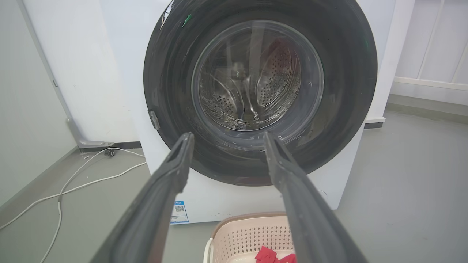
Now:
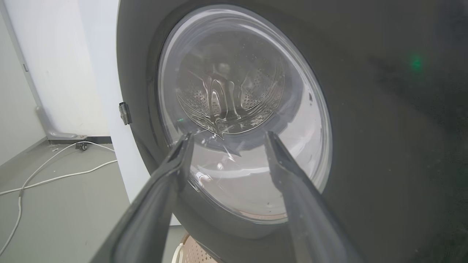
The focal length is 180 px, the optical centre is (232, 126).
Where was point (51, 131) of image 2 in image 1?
[81, 140]
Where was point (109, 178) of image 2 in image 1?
[137, 180]
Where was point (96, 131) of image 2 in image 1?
[122, 137]
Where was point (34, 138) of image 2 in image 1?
[67, 147]
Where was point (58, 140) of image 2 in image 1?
[88, 148]
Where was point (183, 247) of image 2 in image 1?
[213, 242]
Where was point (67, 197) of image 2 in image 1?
[100, 200]
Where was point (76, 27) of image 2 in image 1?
[98, 41]
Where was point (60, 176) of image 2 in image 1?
[93, 181]
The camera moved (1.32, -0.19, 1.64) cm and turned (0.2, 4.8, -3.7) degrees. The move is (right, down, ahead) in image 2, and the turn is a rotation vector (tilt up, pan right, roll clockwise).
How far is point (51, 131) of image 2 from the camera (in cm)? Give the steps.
Match in image 1: (81, 140)
Lens distortion: too large to triangulate
Depth by eye ≈ 101.4 cm
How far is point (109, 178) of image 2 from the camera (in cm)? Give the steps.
Match in image 1: (137, 180)
Lens distortion: small
With the camera's turn undone = (137, 180) rotated by (-0.2, -4.8, 3.7) degrees = (113, 176)
Shift in x = 113 - 109 = 4 px, too small to triangulate
Depth by eye ≈ 84.8 cm
